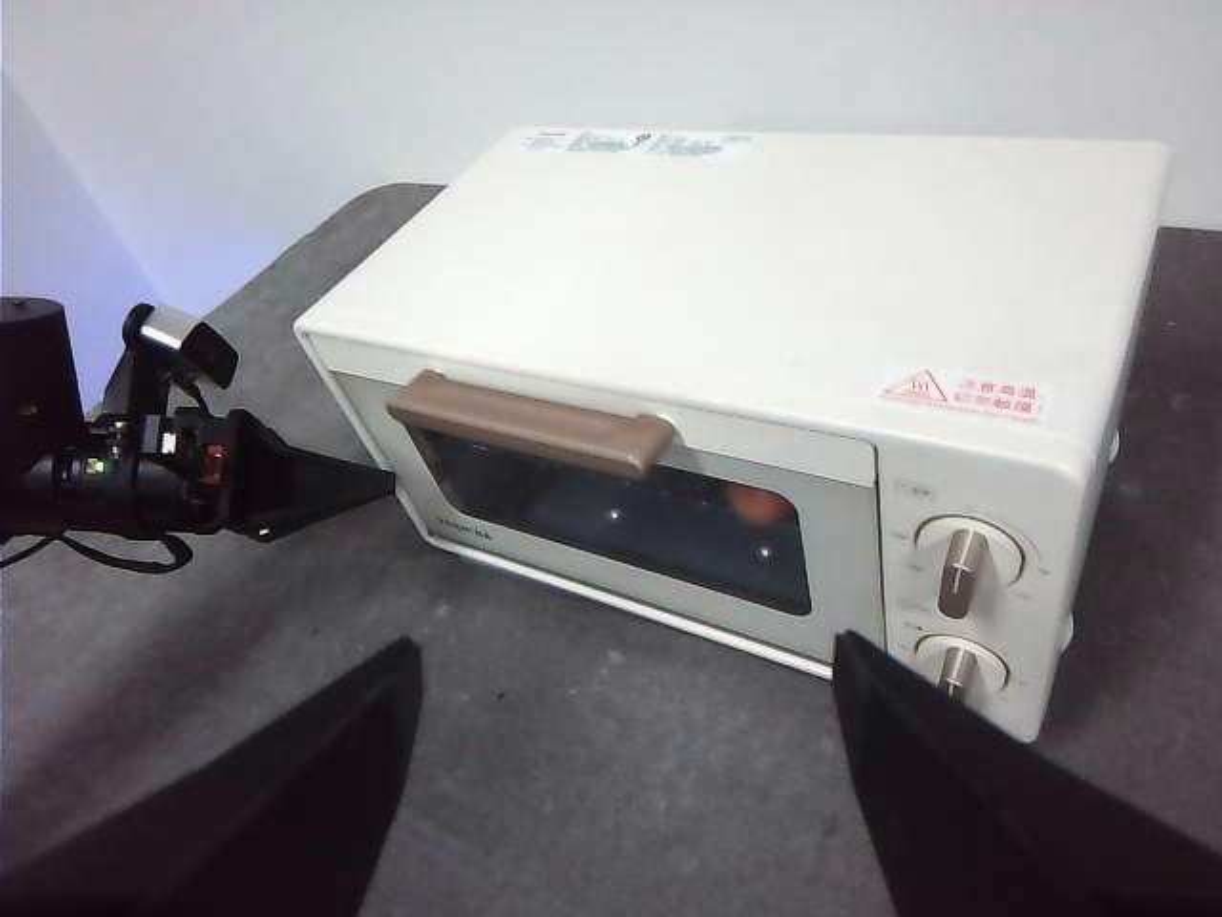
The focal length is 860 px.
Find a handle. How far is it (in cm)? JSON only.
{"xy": [613, 444], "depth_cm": 33.4}
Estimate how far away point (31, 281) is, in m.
1.14
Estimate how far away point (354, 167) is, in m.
0.97
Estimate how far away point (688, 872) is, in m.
0.40
